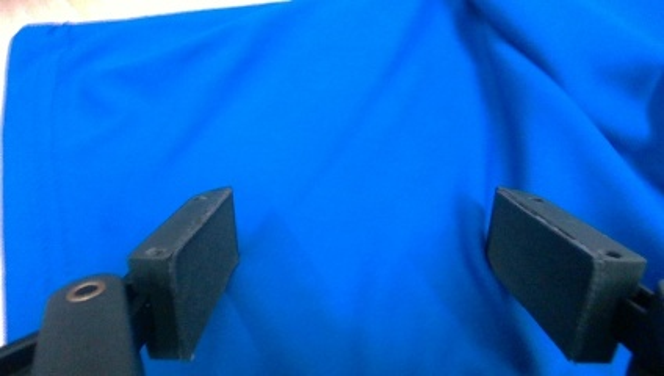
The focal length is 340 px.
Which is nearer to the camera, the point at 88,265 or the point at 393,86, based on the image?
the point at 88,265

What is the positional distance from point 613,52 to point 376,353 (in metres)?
0.14

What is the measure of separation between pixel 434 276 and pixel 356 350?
0.104ft

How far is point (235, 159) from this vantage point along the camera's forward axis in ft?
0.41

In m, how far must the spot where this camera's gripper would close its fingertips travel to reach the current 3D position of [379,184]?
0.01

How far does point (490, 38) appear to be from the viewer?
0.15m

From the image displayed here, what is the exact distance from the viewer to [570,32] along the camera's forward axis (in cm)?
13.8

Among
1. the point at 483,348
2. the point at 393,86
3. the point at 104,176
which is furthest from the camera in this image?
the point at 393,86

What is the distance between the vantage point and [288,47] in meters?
0.15

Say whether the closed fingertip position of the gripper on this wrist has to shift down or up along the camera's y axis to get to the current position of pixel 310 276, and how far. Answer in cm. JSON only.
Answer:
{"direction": "down", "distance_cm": 2.0}

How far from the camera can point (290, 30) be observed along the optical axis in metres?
0.15

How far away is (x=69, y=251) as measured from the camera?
101mm

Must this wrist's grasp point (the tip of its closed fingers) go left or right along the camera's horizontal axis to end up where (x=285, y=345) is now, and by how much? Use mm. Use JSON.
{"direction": "left", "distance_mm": 22}

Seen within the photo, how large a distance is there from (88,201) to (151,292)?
0.07m

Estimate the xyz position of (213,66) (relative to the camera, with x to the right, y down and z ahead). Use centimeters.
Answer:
(-4.8, -4.9, 13.9)

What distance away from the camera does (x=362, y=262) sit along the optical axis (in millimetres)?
106

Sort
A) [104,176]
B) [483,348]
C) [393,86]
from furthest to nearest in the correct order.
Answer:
[393,86] → [104,176] → [483,348]

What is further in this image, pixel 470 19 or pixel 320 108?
pixel 470 19

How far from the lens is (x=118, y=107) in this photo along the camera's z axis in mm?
129

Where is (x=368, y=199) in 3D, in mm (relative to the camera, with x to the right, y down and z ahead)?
(13, 4, 117)

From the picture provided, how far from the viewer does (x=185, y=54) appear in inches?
5.53

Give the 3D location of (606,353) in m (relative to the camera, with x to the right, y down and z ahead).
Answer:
(0.055, 0.033, 0.068)

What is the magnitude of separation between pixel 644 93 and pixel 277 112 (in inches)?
5.51

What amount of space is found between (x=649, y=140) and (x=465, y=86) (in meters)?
0.07

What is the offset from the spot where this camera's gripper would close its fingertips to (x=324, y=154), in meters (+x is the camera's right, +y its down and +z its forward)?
(-0.011, -0.019, 0.013)

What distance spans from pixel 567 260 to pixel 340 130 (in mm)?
84
